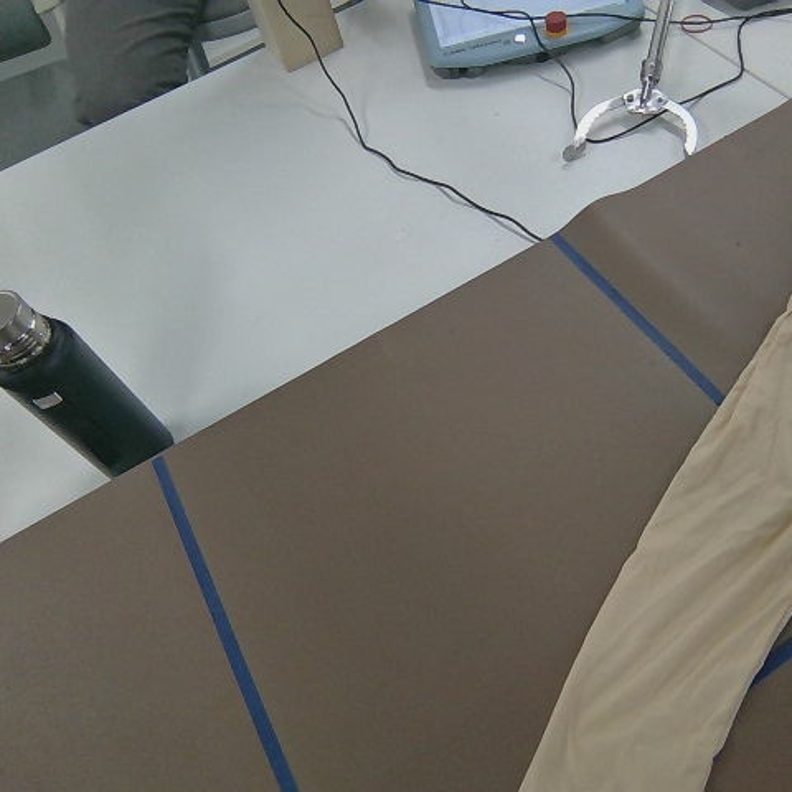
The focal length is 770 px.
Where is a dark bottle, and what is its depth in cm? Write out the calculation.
Location: (68, 388)
Edge pixels: (32, 413), (94, 351)
Size in the image = sqrt((94 - 32)**2 + (413 - 351)**2) = 88 px
Physical size ~ 6.9 cm
Depth = focal length * physical size / size in the image = 770 * 6.9 / 88 = 60.4 cm
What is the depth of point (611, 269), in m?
0.683
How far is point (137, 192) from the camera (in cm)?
101.4
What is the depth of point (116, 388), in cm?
67.7
